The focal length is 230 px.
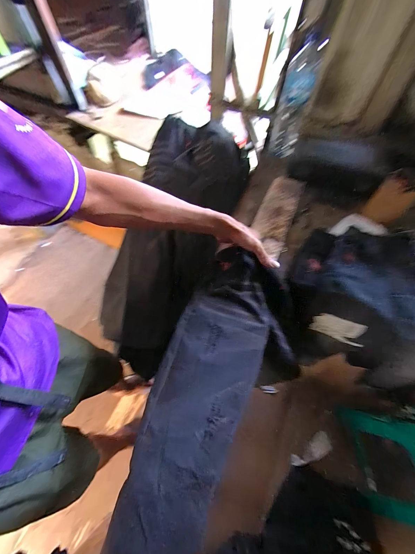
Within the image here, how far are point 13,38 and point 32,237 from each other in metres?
1.20

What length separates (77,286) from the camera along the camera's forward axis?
1.60 meters

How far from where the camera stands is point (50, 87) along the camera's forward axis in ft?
5.02

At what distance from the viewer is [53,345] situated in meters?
0.49

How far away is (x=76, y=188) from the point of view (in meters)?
0.28

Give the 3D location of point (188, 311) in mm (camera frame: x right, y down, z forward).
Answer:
(-42, 76, 505)

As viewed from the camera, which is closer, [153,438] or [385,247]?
[153,438]

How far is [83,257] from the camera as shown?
1723 mm

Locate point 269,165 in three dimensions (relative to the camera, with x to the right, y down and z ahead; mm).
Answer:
(248, -444, 910)

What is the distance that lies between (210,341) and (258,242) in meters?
0.23

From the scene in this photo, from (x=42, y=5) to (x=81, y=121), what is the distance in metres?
0.50

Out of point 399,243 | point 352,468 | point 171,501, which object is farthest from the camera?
point 352,468

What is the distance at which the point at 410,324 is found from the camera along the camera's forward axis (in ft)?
1.73

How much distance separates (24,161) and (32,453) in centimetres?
51.0

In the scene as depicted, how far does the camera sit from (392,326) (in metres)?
0.54

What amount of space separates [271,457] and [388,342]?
92.5 cm

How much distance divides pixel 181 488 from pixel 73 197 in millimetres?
450

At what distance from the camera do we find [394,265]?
568 mm

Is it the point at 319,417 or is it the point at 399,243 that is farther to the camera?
the point at 319,417

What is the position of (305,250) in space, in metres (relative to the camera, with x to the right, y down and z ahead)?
(0.271, -0.075, 0.635)

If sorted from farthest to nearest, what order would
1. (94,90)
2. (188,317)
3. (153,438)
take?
(94,90) → (188,317) → (153,438)

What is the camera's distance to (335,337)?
2.098 feet
